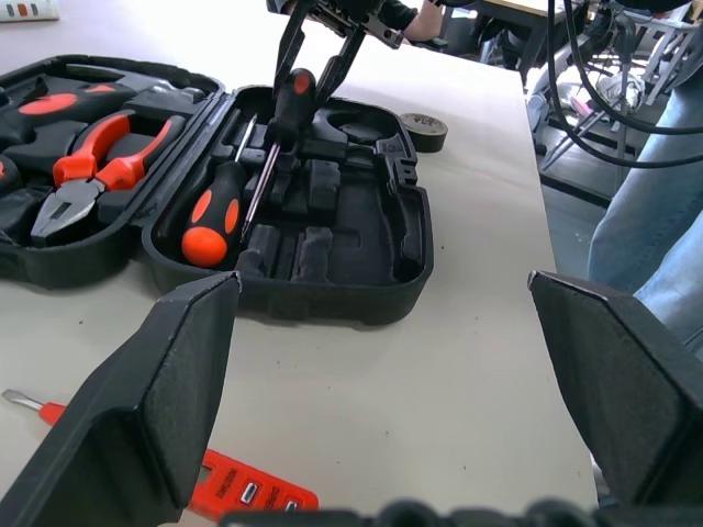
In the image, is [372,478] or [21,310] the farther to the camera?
[21,310]

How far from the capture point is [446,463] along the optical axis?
16.6 centimetres

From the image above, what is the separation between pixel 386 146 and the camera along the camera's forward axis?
1.075 ft

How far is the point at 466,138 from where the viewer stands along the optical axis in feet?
1.413

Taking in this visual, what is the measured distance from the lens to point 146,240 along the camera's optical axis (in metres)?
0.193

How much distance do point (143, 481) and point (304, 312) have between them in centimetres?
13.7

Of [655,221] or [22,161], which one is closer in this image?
[22,161]

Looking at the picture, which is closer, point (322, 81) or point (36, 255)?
point (36, 255)

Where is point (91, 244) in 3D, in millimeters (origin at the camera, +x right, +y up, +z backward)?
(-114, 10, -191)

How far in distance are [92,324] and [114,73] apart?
25.4 centimetres

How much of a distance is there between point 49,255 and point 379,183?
0.197 m

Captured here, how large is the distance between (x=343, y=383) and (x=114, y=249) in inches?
4.84

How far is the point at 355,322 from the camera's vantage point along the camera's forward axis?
215mm

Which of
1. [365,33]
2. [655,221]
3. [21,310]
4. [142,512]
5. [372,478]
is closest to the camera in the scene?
[142,512]

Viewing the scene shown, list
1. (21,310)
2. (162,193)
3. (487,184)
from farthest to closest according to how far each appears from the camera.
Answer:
(487,184) > (162,193) > (21,310)

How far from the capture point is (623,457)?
0.069 metres

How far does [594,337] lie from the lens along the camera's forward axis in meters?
0.077

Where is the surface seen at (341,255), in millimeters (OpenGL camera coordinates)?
(-5, 7, -242)

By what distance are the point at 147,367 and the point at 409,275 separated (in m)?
0.173

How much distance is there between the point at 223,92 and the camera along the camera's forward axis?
349mm

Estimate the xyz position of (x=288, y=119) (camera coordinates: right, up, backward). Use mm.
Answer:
(-41, 99, -290)

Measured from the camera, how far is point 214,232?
213mm

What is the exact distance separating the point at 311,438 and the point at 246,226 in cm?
11.8
